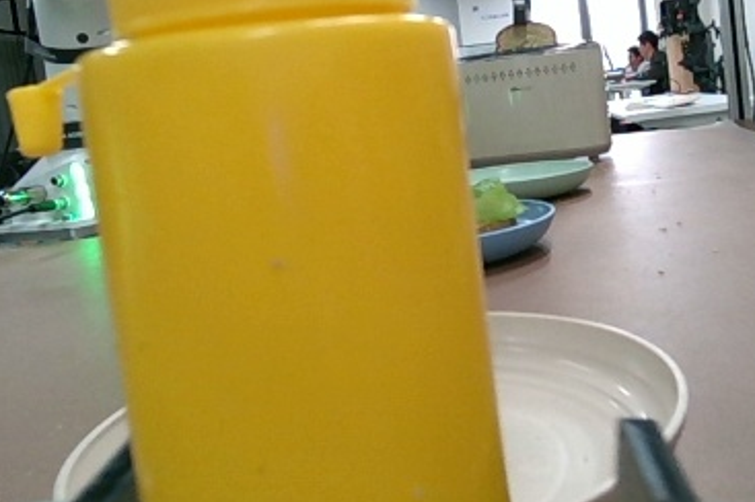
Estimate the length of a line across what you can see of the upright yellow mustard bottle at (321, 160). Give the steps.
Physical span ≈ 4.4 cm
Endpoints: (96, 189), (463, 142)
Apparent span = √((463 − 96)² + (189 − 142)²) = 370 px
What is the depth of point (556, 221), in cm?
73.6
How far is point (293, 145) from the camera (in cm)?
8.3
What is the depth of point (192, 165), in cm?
8.3
